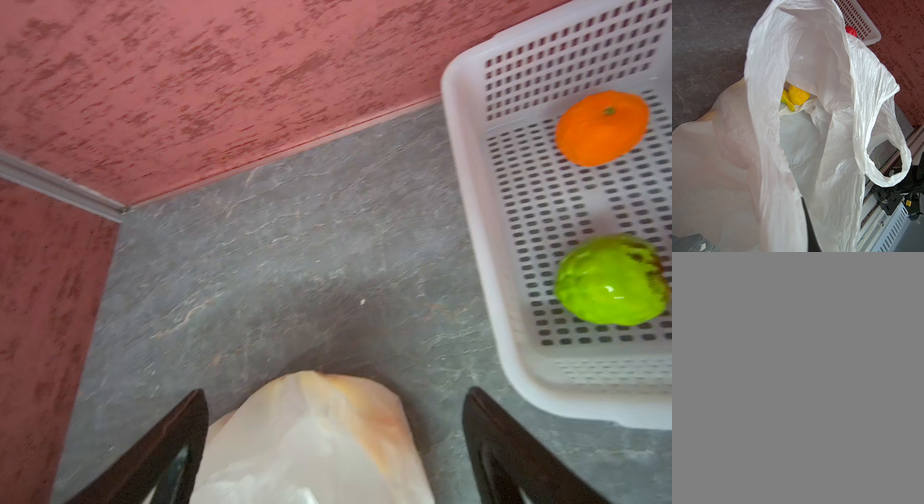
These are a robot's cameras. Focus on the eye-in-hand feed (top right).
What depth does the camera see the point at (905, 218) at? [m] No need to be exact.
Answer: 0.39 m.
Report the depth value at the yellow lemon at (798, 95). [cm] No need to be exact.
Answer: 32 cm.
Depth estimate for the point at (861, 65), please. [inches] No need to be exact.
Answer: 7 in.
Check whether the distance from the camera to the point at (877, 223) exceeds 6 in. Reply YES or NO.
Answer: YES.
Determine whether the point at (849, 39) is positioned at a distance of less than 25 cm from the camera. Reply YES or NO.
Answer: YES.
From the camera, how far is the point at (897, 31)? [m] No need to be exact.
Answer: 0.55 m.
